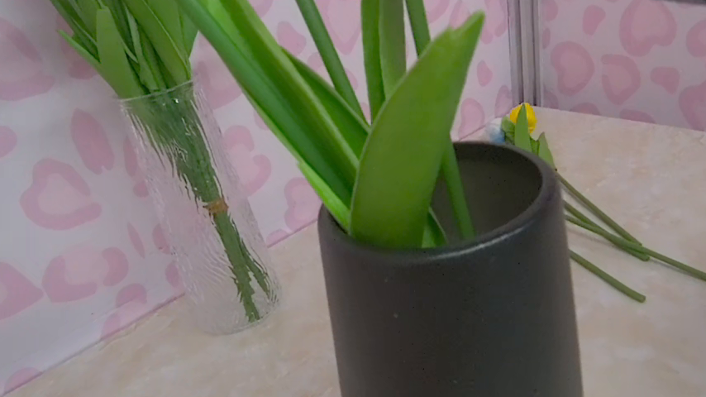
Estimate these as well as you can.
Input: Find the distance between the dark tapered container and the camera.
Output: The camera is 0.140 m from the dark tapered container.
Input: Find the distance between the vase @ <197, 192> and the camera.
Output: The camera is 0.454 m from the vase @ <197, 192>.
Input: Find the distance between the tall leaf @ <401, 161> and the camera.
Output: The camera is 0.127 m from the tall leaf @ <401, 161>.
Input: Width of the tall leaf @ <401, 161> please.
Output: About 0.017 m across.
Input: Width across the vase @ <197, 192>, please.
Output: Best guess: 0.072 m.
